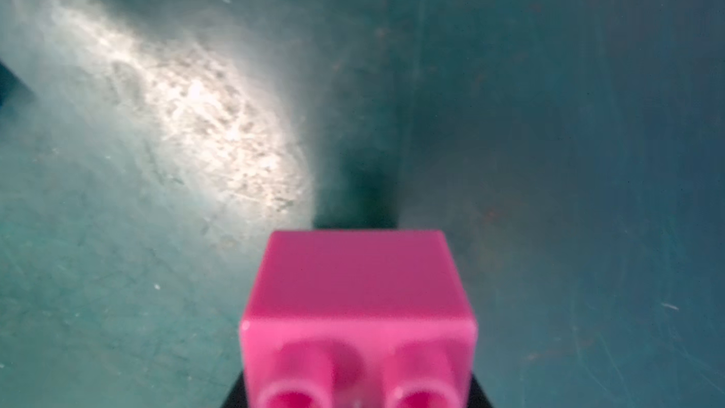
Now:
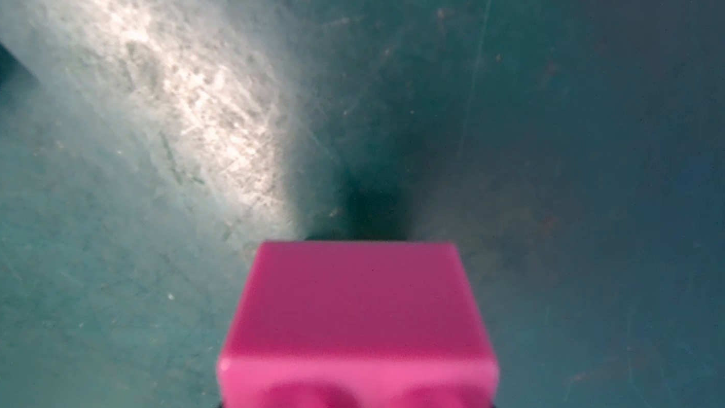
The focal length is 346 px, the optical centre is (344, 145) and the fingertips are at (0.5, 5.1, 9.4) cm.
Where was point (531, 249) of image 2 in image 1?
[477, 238]
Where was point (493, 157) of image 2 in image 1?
[435, 156]
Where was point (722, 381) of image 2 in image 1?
[664, 358]
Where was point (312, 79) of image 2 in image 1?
[273, 90]
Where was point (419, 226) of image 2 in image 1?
[375, 218]
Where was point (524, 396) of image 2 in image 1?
[486, 375]
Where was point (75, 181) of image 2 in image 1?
[69, 183]
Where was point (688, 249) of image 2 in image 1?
[618, 236]
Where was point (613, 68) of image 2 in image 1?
[534, 76]
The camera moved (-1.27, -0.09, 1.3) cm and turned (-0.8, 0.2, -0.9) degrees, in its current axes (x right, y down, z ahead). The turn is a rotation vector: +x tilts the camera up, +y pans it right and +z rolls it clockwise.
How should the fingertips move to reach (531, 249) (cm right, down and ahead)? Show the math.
In image 1: (477, 238)
Lens distortion: small
Corrected for the turn = (477, 238) rotated by (0.8, -0.2, 0.9) degrees = (474, 235)
Shift in x = 474 − 531 = -57 px
Pixels from centre = 474 − 344 = 130 px
Depth = (focal length × move right − pixels from centre × move ahead) / shift = (346 × (-1.27) − 130 × 1.3) / (-57) = (-439.42 − 169) / (-57) = -608.42 / (-57) = 10.7 cm
Right of the camera ≈ 5.8 cm
Down from the camera ≈ 3.0 cm
Offset = (right, down, depth) − fingertips = (5.8, 3.0, 10.7) − (0.5, 5.1, 9.4) = (5.3, -2.1, 1.3) cm
Between the fingers? no
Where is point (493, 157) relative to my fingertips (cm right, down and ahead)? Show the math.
In image 1: (435, 156)
Lens distortion: small
Corrected for the turn = (435, 156) rotated by (0.8, -0.2, 0.9) degrees = (434, 153)
Shift in x = 434 − 493 = -59 px
Pixels from centre = 434 − 344 = 90 px
Depth = (focal length × move right − pixels from centre × move ahead) / shift = (346 × (-1.27) − 90 × 1.3) / (-59) = (-439.42 − 117) / (-59) = -556.42 / (-59) = 9.4 cm
Right of the camera = (x − centre x) × depth / focal length = (493 − 344) × 9.4 / 346 = 4.0 cm
Down from the camera = (y − centre y) × depth / focal length = (157 − 145) × 9.4 / 346 = 0.3 cm
Offset = (right, down, depth) − fingertips = (4.0, 0.3, 9.4) − (0.5, 5.1, 9.4) = (3.5, -4.8, 0.0) cm
Between the fingers? no
